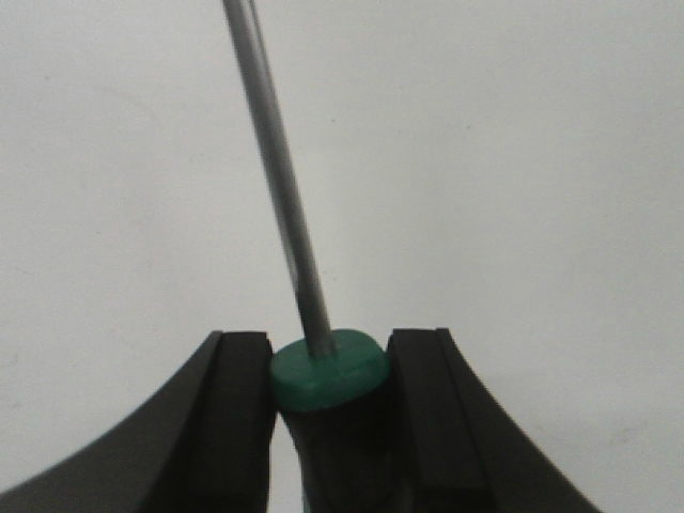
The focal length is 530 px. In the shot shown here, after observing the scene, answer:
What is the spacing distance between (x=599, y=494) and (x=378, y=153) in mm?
160

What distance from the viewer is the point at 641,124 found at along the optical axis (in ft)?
0.65

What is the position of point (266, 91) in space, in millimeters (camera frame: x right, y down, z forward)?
(-15, -31, 118)

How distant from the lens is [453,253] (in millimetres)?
201

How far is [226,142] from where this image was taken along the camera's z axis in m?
0.20

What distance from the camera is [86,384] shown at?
0.20 metres

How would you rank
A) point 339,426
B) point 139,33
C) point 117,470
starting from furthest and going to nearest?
point 139,33, point 339,426, point 117,470

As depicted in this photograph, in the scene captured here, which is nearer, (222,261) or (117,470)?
(117,470)

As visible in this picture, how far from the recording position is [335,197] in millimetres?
198

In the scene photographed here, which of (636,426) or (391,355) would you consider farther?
(636,426)

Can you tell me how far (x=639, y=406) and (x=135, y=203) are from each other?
0.21m

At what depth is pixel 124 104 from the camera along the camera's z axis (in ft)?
0.64

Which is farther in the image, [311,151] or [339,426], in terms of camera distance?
[311,151]

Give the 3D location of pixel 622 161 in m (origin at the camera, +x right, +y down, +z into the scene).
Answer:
(0.108, -0.026, 0.198)

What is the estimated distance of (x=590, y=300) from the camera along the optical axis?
0.20 metres

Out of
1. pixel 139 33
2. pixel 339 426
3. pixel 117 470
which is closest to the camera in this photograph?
pixel 117 470

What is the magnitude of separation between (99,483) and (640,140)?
205mm

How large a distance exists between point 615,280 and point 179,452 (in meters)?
0.18

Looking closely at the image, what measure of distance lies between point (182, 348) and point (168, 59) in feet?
0.35

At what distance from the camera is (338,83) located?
0.639ft

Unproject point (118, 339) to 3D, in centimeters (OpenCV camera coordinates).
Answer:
(-8.1, 4.1, 20.0)

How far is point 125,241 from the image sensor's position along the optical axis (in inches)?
7.80

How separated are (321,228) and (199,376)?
0.11m
